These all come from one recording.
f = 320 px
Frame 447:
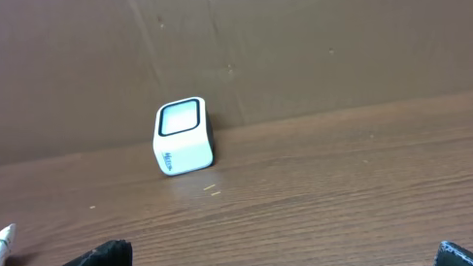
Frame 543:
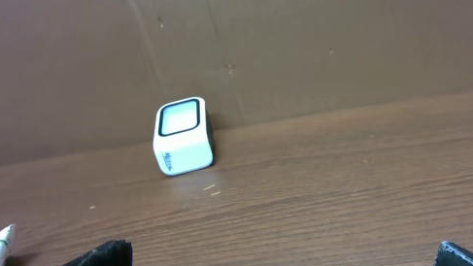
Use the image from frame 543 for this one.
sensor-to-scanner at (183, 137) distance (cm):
50.2
